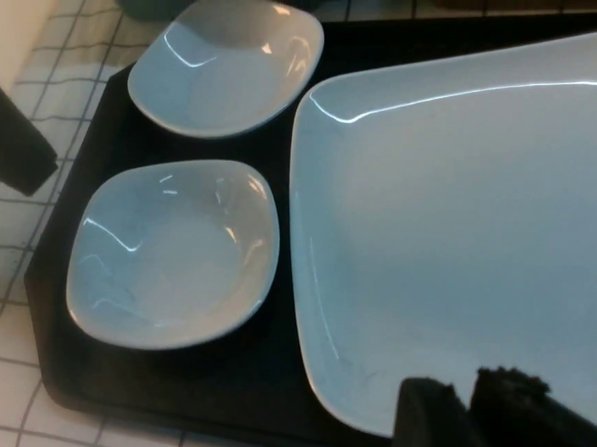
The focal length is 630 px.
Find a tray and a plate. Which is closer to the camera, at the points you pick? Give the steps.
Tray: at (224, 387), depth ≈ 35.7 cm
Plate: at (175, 247), depth ≈ 41.5 cm
Depths: 35.7 < 41.5
Answer: tray
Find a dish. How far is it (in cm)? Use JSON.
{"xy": [473, 171], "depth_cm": 38.5}
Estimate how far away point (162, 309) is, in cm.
39.2
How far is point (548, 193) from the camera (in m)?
0.365
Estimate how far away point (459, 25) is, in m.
0.443
